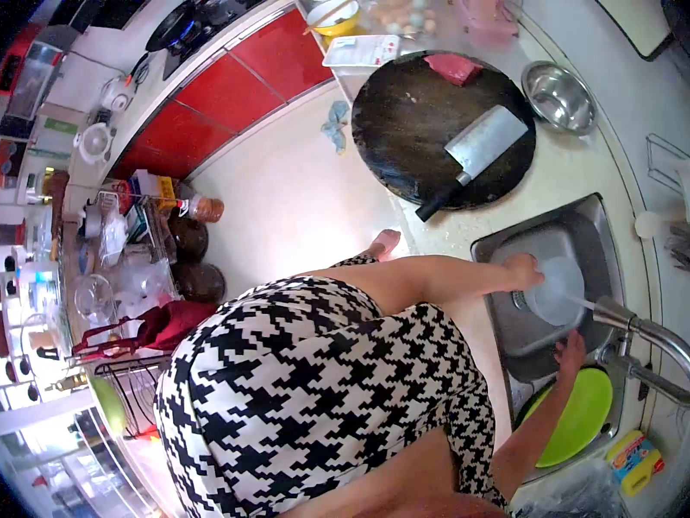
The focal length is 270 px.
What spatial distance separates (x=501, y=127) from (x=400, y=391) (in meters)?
0.497

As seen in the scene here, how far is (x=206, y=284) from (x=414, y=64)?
4.966 ft

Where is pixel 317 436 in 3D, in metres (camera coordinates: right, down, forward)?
(-0.015, 0.092, 0.115)

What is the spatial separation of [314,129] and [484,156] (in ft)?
4.540

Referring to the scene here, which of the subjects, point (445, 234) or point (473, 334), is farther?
point (445, 234)

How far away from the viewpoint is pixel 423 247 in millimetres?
504

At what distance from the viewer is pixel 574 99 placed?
1.077 feet

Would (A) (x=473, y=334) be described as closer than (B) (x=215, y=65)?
Yes

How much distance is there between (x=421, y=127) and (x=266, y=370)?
1.617ft

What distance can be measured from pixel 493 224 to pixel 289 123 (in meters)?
1.519

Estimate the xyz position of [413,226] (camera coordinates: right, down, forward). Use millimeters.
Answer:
(133, -64, 502)

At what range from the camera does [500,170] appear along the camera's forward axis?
0.409 meters

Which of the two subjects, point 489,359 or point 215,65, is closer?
point 489,359

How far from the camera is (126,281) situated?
87.9cm

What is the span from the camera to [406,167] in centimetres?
46.2

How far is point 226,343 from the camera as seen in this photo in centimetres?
11.2

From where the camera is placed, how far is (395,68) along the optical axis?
0.462 metres

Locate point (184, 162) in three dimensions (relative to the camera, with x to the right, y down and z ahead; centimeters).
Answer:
(-104.0, -62.4, 139.1)

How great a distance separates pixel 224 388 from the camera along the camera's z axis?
0.098m

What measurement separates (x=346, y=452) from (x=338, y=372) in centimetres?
4.7

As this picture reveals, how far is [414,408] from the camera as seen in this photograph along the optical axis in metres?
0.157
